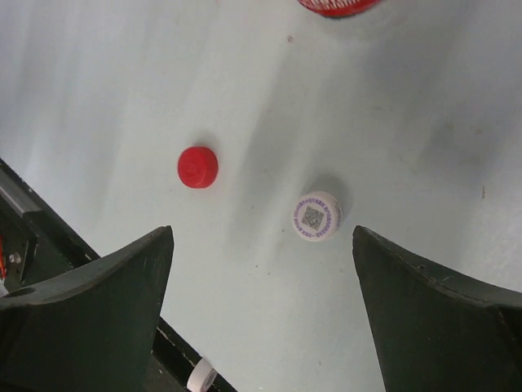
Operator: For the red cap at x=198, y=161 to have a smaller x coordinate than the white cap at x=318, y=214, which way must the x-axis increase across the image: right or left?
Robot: right
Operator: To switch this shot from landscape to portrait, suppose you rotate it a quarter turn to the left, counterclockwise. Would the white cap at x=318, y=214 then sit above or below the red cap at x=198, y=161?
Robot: above
